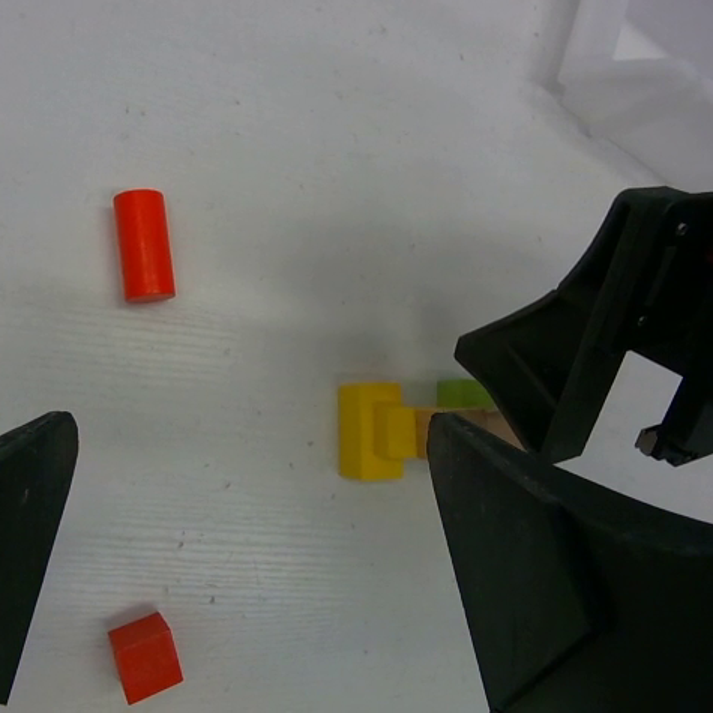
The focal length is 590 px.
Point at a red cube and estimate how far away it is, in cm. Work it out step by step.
Location: (144, 656)
Endpoints: (116, 667), (175, 647)
Size in the image = √((175 − 116)² + (667 − 647)²) = 62 px
Real size ≈ 2.5 cm
Distance from the camera = focal length × real size ÷ size in the image = 590 × 2.5 ÷ 62 = 23.8 cm
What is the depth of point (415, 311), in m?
0.347
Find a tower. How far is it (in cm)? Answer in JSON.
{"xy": [371, 431], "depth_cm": 30.2}
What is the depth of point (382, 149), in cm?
34.8
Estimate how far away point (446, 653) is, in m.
0.336
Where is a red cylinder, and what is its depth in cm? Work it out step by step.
Location: (144, 245)
Endpoints: (137, 190), (150, 302)
Size in the image = √((150 − 137)² + (302 − 190)²) = 113 px
Real size ≈ 5.2 cm
Distance from the camera = focal length × real size ÷ size in the image = 590 × 5.2 ÷ 113 = 27.2 cm
